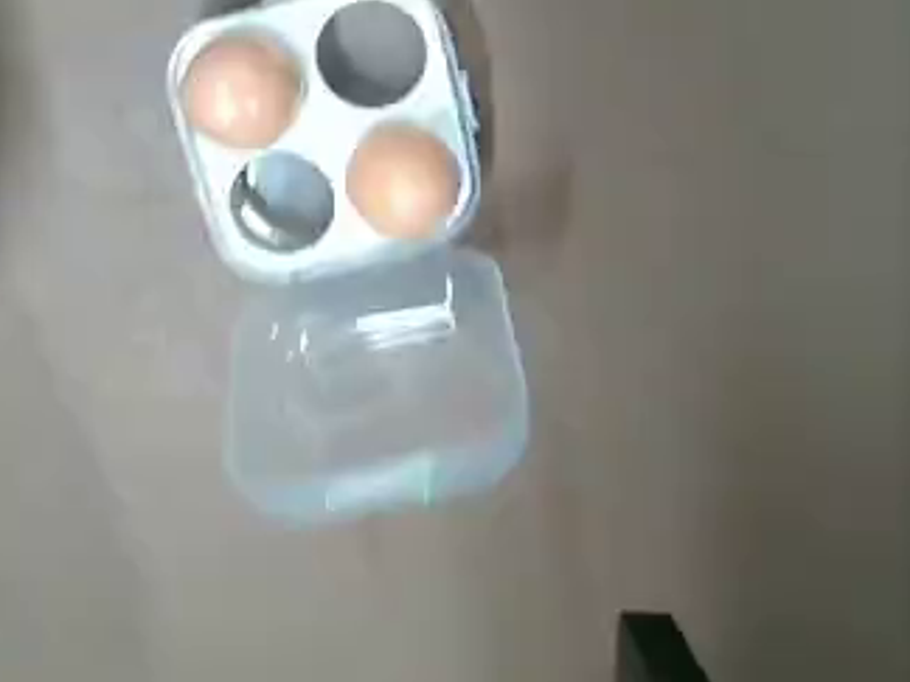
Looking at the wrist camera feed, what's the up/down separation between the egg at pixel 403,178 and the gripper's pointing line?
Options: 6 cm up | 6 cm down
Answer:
6 cm up
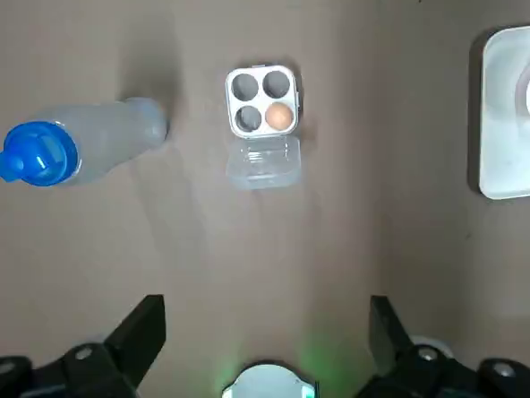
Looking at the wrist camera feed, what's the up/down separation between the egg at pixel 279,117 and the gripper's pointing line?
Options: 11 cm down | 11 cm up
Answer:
11 cm up
